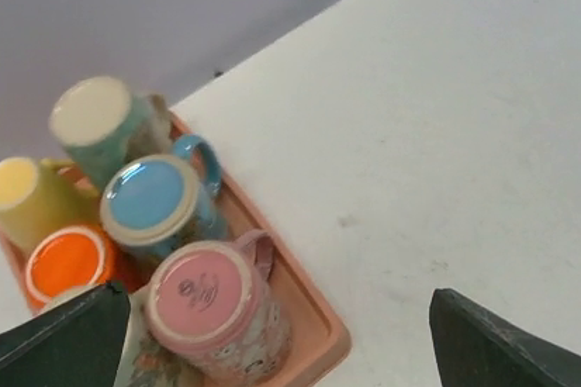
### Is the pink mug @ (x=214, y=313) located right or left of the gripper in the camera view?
left

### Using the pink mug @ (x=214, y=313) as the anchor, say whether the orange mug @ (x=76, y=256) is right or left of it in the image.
left

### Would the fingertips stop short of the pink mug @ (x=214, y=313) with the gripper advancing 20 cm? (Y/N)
N

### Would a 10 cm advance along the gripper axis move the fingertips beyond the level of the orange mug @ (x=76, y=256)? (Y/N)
N

